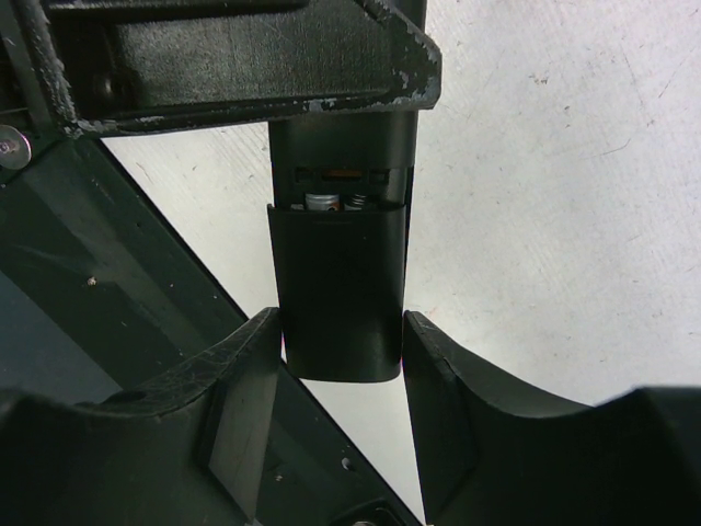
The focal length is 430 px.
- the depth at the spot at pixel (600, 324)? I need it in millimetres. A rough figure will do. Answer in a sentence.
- I'd say 339 mm.
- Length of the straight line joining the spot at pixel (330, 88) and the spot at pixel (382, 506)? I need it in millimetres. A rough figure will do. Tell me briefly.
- About 422 mm apart.
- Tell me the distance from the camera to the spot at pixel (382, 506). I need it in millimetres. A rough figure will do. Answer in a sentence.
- It's roughly 414 mm from the lens.
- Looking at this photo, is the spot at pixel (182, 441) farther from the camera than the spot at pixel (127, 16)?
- No.
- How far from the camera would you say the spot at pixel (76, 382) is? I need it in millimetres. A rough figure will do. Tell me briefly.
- 375 mm.
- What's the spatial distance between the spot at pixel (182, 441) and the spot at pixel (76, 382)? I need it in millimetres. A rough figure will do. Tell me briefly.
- Around 391 mm.
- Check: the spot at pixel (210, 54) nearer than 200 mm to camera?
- Yes.
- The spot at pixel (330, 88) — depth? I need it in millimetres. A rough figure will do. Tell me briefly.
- Looks like 99 mm.
